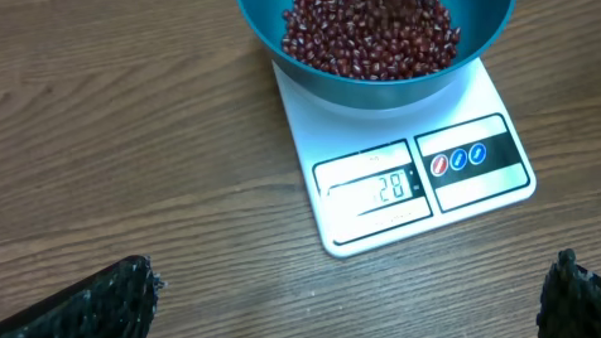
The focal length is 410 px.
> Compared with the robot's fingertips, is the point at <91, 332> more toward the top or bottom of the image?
The point at <91, 332> is closer to the bottom edge than the robot's fingertips.
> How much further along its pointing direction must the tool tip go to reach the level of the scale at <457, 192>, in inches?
The scale at <457, 192> is 6.3 inches ahead.
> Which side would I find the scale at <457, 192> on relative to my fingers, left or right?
Easy: right.
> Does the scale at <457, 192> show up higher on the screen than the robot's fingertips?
Yes.
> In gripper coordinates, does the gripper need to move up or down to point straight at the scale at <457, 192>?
Shift down.
